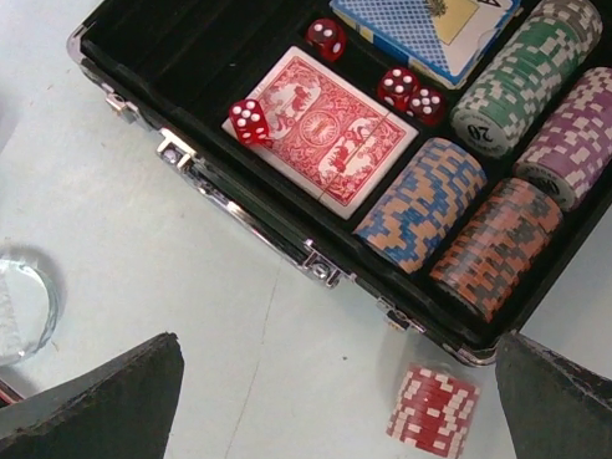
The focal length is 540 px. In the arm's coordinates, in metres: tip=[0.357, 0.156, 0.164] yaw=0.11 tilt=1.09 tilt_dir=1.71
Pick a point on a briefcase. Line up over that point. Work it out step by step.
Briefcase: at (180, 45)
Spot straight below the gripper: (358, 368)
Offset right in the image ≈ -0.100 m
Offset up in the image ≈ 0.187 m
Image right, in the arm's axes = (cos(yaw), sin(yaw)) = (cos(0.11), sin(0.11)) = (0.994, 0.110)
Image up, in the arm's axes = (-sin(yaw), cos(yaw)) = (-0.110, 0.994)
Move = offset right × image right + offset up × image up = -0.100 × (0.994, 0.110) + 0.187 × (-0.110, 0.994) = (-0.120, 0.175) m
Target = tip + move = (0.357, 0.156) + (-0.120, 0.175) = (0.237, 0.331) m
Length of the move = √((-0.120)² + 0.175²) = 0.212 m
Lined up to begin with (within 0.02 m)? 0.212 ≥ 0.02, so no
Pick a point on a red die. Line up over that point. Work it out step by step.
Red die: at (327, 36)
Spot straight below the gripper: (358, 368)
Offset right in the image ≈ -0.013 m
Offset up in the image ≈ 0.188 m
Image right, in the arm's axes = (cos(yaw), sin(yaw)) = (cos(0.11), sin(0.11)) = (0.994, 0.110)
Image up, in the arm's axes = (-sin(yaw), cos(yaw)) = (-0.110, 0.994)
Move = offset right × image right + offset up × image up = -0.013 × (0.994, 0.110) + 0.188 × (-0.110, 0.994) = (-0.034, 0.185) m
Target = tip + move = (0.357, 0.156) + (-0.034, 0.185) = (0.323, 0.341) m
Length of the move = √((-0.034)² + 0.185²) = 0.188 m
Lined up to begin with (within 0.02 m)? 0.188 ≥ 0.02, so no
